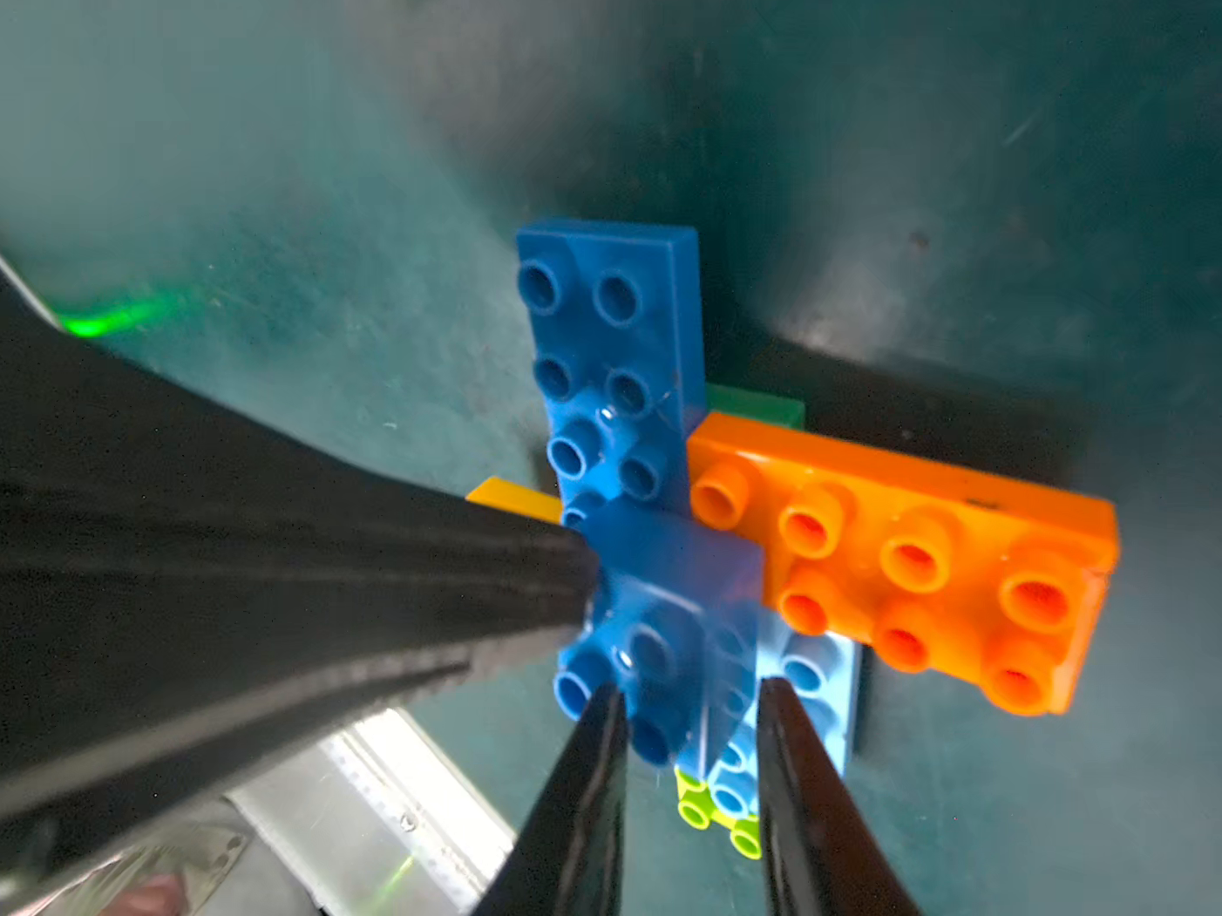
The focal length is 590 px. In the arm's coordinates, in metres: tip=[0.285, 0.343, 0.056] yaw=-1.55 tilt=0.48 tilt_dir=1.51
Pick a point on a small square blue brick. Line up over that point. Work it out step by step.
Small square blue brick: pixel (670, 604)
Spot straight below the gripper: (672, 720)
Offset right in the picture ≈ -0.002 m
Offset up in the picture ≈ 0.020 m
Picture right, in the arm's axes = (cos(yaw), sin(yaw)) = (cos(-1.55), sin(-1.55)) = (0.021, -1.000)
Picture up, in the arm's axes = (-sin(yaw), cos(yaw)) = (1.000, 0.021)
Move = offset right × picture right + offset up × picture up = -0.002 × (0.021, -1.000) + 0.020 × (1.000, 0.021) = (0.020, 0.002) m
New position = tip + move = (0.285, 0.343) + (0.020, 0.002) = (0.305, 0.345) m
Distance to move = √(0.020² + 0.002²) = 0.02010 m
Lined up already (within 0.02 m)? 0.02010 ≥ 0.02, so no
